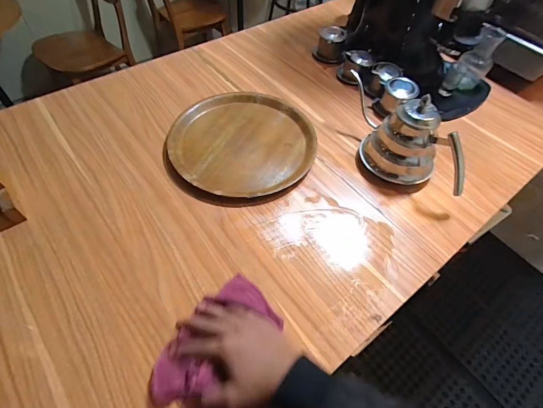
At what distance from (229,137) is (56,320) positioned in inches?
17.19

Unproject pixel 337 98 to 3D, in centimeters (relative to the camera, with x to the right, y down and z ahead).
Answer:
(15.9, -25.3, 76.6)

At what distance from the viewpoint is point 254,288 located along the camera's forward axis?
48.3 centimetres

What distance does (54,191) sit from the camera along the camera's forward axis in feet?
1.888

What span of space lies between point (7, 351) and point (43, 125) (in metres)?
0.460

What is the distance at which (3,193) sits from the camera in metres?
0.525

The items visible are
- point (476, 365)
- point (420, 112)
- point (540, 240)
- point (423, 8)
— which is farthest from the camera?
point (540, 240)

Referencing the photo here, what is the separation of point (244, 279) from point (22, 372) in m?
0.307

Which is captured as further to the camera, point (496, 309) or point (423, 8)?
point (496, 309)

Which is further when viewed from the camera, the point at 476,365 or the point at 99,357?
the point at 476,365

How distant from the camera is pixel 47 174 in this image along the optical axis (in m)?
0.599

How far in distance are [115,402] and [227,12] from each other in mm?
2668

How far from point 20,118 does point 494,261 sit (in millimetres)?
2011

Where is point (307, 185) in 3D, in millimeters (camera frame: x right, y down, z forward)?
(69, -35, 607)

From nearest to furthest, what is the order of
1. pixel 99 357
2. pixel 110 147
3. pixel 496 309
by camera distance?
pixel 99 357
pixel 110 147
pixel 496 309

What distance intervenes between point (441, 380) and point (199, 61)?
1.510 m

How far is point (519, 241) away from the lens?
1.821 m

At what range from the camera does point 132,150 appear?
64.3cm

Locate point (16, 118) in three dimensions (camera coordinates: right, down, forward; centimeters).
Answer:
(-55.1, -18.4, 68.9)

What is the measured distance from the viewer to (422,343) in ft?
4.579

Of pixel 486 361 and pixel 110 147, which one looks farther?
pixel 486 361

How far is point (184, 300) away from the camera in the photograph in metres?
0.470

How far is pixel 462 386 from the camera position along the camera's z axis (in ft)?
4.368
